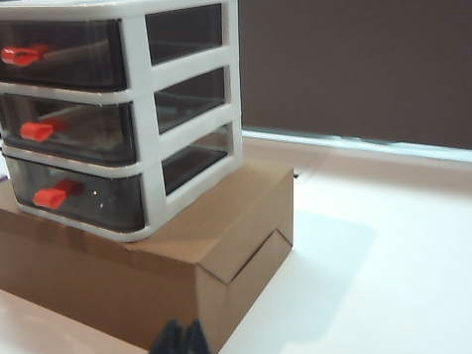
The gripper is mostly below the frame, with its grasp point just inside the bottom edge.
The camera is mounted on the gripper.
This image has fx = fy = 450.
Relative to the end effector, the drawer @ (x=90, y=133) falls on the left.
Depth-wise, along the approach, the drawer @ (x=90, y=133) lies in front of the fingers by 20.0 centimetres.
